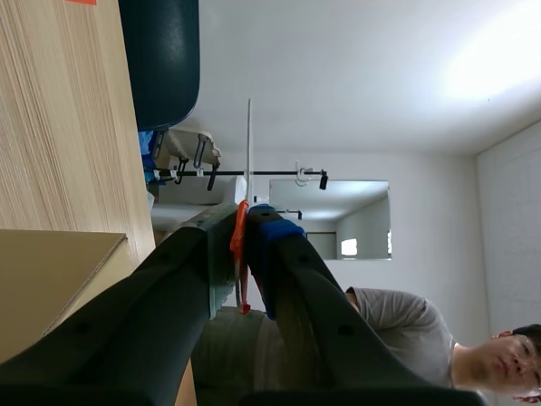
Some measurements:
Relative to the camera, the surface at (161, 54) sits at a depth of 0.52 m.
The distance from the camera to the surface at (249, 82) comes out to 1.63 m.
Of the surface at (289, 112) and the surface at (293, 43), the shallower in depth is the surface at (293, 43).
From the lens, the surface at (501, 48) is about 1.34 m away.
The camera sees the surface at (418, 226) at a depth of 2.41 m.
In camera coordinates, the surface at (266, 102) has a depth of 1.81 m.
